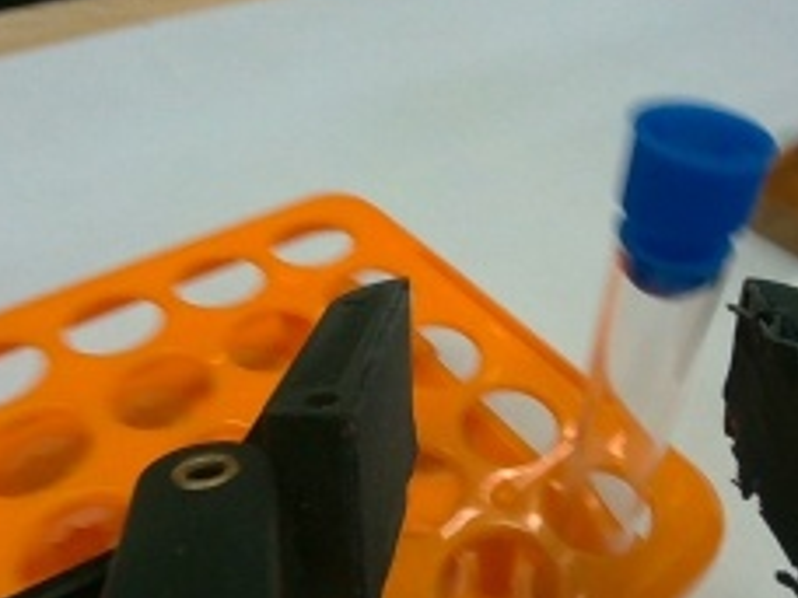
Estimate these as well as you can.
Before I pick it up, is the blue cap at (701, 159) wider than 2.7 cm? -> No.
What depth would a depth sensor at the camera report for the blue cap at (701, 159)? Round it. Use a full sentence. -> The camera is separated from the blue cap at (701, 159) by 8 cm.
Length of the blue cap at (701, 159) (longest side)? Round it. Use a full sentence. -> The estimated length of the blue cap at (701, 159) is 2 cm.
